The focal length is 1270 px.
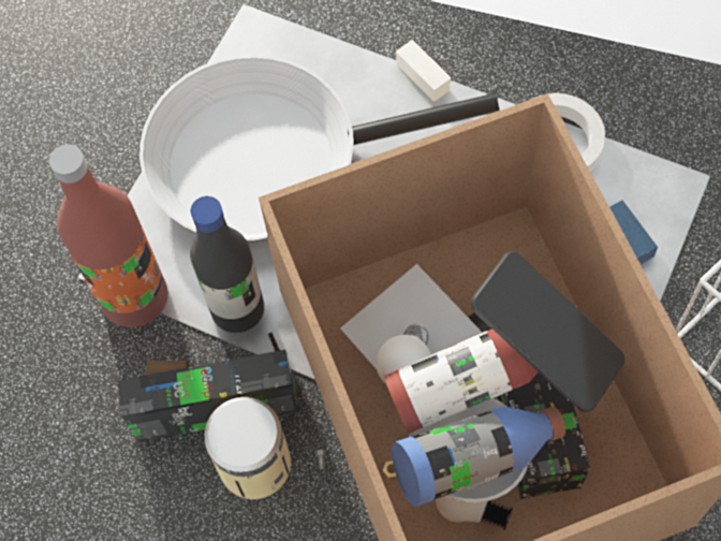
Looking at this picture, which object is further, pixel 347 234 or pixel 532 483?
pixel 347 234

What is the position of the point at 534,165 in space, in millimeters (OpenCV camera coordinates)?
(184, -110, 1339)

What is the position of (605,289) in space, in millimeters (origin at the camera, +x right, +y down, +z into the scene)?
(242, 19, 1255)

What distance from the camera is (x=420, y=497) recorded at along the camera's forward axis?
113.7cm

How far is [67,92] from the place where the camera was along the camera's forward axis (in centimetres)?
152.3

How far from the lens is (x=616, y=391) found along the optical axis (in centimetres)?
133.3

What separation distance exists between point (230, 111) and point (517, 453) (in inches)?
22.45

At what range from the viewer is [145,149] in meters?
1.434

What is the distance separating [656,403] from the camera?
1.229 meters

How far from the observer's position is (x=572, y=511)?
50.44 inches

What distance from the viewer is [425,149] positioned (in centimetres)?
122.5

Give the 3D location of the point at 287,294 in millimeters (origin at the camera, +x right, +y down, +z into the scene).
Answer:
(-75, 25, 1302)

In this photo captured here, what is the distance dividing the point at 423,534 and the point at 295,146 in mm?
473

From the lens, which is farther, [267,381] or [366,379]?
[366,379]

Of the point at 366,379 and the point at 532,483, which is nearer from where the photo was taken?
the point at 532,483

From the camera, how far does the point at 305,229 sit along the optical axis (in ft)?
4.184

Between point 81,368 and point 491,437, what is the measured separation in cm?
47.6

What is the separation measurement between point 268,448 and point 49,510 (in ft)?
0.861

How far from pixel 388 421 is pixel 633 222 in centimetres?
34.7

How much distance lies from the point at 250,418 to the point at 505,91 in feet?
1.726

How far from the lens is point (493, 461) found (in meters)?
1.154
